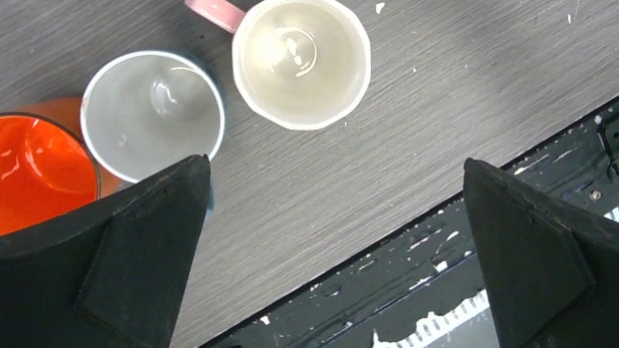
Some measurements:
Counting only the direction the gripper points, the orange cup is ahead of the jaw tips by 9.2 cm.
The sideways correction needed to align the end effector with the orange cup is 24.1 cm left.
